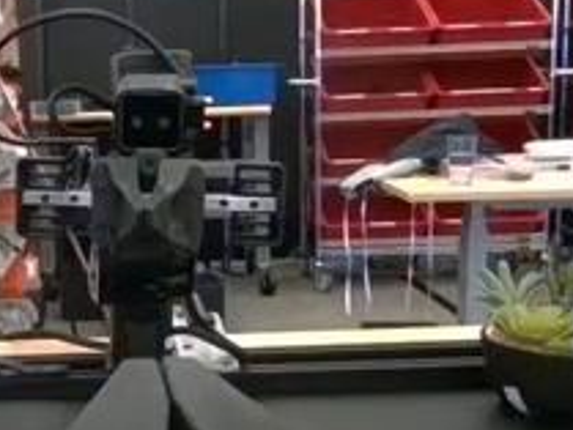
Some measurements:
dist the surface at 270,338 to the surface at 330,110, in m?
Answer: Close to 3.82 m.
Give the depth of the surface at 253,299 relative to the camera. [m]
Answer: The depth is 4.30 m.
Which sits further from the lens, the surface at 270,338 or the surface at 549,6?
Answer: The surface at 549,6, I'd say.
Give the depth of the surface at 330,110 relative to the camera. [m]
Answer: Its depth is about 4.65 m.
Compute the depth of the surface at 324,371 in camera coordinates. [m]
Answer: That's 0.78 m.
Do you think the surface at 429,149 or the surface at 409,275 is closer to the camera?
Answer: That's the surface at 429,149.
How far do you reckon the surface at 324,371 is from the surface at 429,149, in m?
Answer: About 2.36 m apart.
